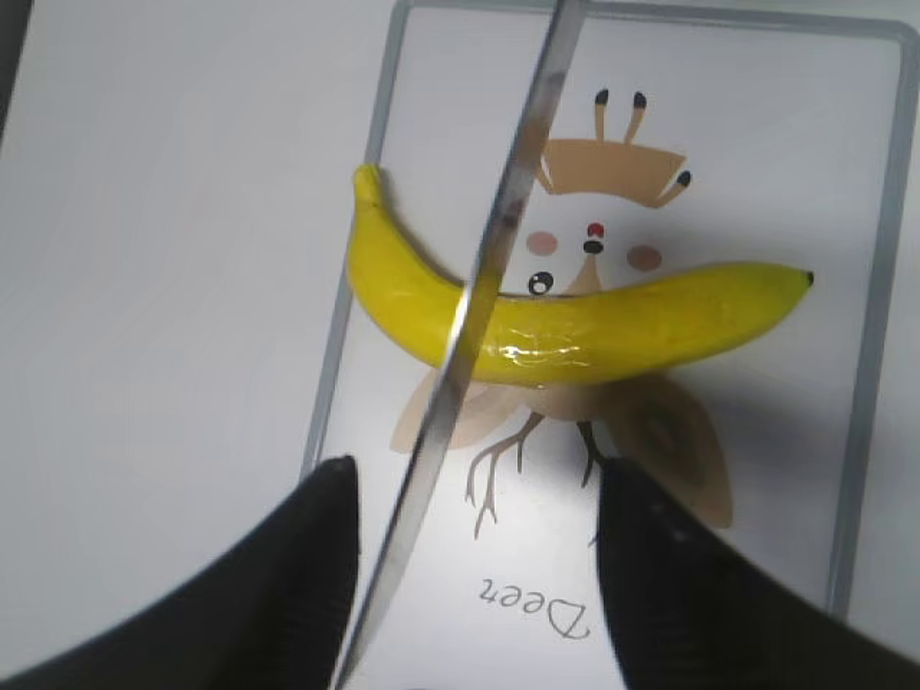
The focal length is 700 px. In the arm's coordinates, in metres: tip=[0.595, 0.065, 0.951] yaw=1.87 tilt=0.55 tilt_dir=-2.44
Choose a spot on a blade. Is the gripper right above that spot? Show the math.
Blade: pixel (489, 275)
Spot straight below the gripper: (569, 463)
Gap right in the picture: about -0.032 m
Gap up in the picture: about 0.078 m
Picture right, in the arm's axes = (cos(yaw), sin(yaw)) = (cos(1.87), sin(1.87)) = (-0.295, 0.956)
Picture up, in the arm's axes = (-sin(yaw), cos(yaw)) = (-0.956, -0.295)
Move = gap right * picture right + gap up * picture up = -0.032 * (-0.295, 0.956) + 0.078 * (-0.956, -0.295) = (-0.065, -0.054) m
Goal = tip + move = (0.595, 0.065) + (-0.065, -0.054) = (0.530, 0.011) m
Distance to move = sqrt((-0.065)^2 + (-0.054)^2) = 0.085 m
Lined up (within 0.02 m)? 0.085 >= 0.02, so no
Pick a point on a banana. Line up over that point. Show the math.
Banana: pixel (604, 331)
Spot straight below the gripper: (569, 463)
Gap right in the picture: about 0.016 m
Gap up in the picture: about 0.049 m
Picture right, in the arm's axes = (cos(yaw), sin(yaw)) = (cos(1.87), sin(1.87)) = (-0.295, 0.956)
Picture up, in the arm's axes = (-sin(yaw), cos(yaw)) = (-0.956, -0.295)
Move = gap right * picture right + gap up * picture up = 0.016 * (-0.295, 0.956) + 0.049 * (-0.956, -0.295) = (-0.052, 0.001) m
Goal = tip + move = (0.595, 0.065) + (-0.052, 0.001) = (0.543, 0.066) m
Distance to move = sqrt((-0.052)^2 + 0.001^2) = 0.052 m
Lined up to begin with (within 0.02 m)? 0.052 >= 0.02, so no
